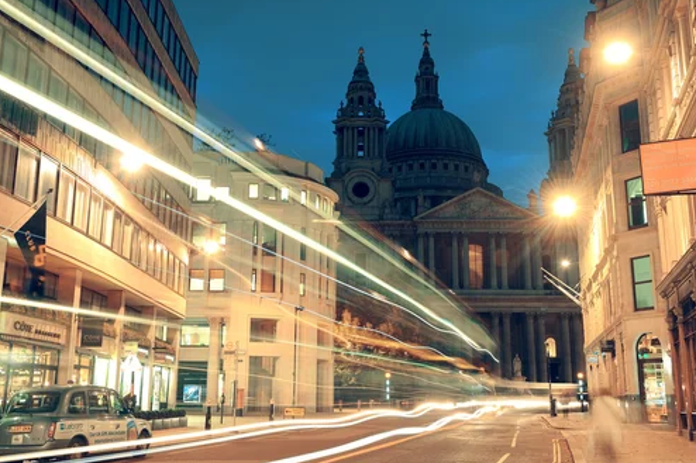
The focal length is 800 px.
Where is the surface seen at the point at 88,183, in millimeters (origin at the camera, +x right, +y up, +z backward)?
(-9905, 1826, -30350)

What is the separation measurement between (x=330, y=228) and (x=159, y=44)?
27.7 m

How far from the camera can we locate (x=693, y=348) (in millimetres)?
25786

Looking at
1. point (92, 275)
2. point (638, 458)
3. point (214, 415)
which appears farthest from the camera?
point (214, 415)

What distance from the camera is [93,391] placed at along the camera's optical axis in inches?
720

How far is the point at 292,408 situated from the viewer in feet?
141

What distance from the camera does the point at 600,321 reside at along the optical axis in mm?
48025

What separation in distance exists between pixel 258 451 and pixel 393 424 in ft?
59.6

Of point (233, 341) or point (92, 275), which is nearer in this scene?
point (92, 275)

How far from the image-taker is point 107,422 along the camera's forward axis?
716 inches

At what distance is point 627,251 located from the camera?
3667 centimetres

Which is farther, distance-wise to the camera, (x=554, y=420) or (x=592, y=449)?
(x=554, y=420)

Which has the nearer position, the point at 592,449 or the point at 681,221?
the point at 592,449

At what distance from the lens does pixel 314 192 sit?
209ft

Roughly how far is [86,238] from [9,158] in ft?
20.3

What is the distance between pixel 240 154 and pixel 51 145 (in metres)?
33.0

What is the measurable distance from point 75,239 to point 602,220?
28355mm

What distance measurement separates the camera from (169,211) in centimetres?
4374

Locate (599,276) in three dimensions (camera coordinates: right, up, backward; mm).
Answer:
(14987, -2685, -47475)

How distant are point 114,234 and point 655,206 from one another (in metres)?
21.9

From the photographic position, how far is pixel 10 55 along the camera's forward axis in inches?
958

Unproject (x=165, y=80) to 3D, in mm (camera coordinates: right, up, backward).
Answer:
(-9688, 8004, -42174)

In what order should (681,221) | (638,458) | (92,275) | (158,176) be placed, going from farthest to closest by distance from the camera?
1. (158,176)
2. (92,275)
3. (681,221)
4. (638,458)
